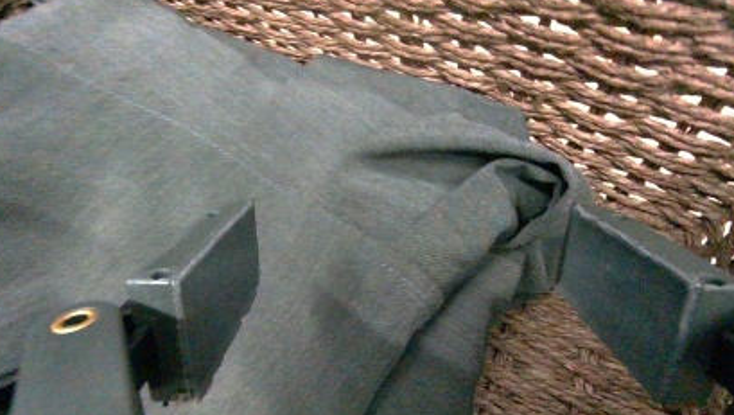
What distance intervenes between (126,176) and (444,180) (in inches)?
4.59

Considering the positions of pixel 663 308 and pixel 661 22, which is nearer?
pixel 663 308

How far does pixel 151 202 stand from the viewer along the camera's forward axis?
0.478ft

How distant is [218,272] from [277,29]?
0.524ft

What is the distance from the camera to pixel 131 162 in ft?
0.48

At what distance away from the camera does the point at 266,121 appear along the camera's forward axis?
16.3 cm

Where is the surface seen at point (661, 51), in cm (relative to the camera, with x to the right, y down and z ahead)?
(8.9, -4.7, 11.6)

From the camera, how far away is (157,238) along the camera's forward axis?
0.14 metres

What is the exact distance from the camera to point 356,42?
17.7cm

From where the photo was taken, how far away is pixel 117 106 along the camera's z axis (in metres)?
0.15

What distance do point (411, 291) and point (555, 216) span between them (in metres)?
0.05

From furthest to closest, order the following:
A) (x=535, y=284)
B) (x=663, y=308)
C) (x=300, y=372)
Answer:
(x=535, y=284)
(x=300, y=372)
(x=663, y=308)

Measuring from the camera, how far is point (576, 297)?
0.09m

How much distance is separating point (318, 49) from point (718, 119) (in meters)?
0.16

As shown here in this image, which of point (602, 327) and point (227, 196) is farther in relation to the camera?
point (227, 196)

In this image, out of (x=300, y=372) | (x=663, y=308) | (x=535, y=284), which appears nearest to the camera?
(x=663, y=308)

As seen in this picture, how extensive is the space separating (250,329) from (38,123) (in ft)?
0.37

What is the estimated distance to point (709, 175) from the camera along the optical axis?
140mm

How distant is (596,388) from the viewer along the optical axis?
0.15 m

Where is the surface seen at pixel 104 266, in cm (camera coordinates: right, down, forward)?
(-9.5, 2.2, 14.1)

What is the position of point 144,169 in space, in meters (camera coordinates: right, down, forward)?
(-0.083, -0.014, 0.146)

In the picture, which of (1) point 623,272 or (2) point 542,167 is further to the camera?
(2) point 542,167

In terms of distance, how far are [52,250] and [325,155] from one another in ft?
0.36
